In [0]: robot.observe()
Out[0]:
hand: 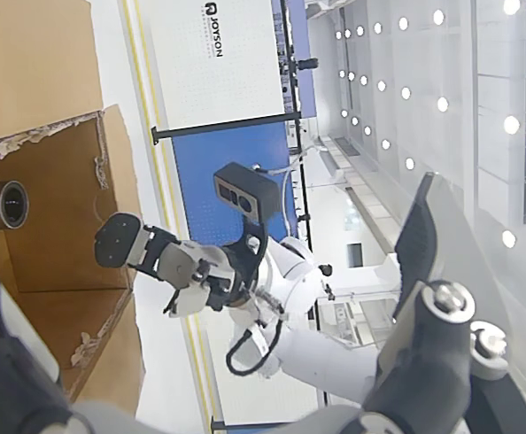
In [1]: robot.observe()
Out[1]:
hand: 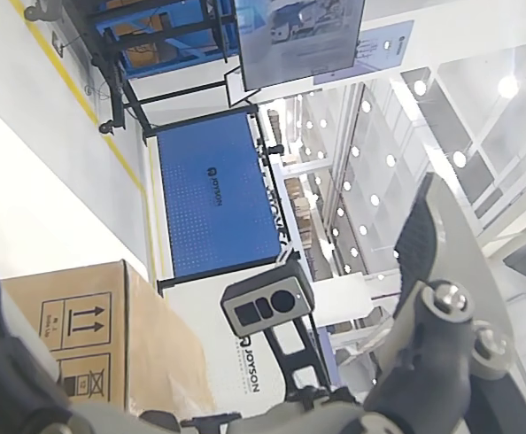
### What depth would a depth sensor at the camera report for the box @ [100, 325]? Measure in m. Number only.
0.3

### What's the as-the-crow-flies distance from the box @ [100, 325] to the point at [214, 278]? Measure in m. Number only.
3.2

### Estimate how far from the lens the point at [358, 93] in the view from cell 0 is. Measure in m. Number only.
7.6

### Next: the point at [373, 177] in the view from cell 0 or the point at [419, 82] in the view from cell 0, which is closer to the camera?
point at [419, 82] in the view from cell 0

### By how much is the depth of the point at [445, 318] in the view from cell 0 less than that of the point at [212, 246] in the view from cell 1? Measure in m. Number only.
3.4

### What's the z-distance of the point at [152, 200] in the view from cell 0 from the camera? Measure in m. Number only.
3.2

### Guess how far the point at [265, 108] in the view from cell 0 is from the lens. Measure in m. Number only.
3.1

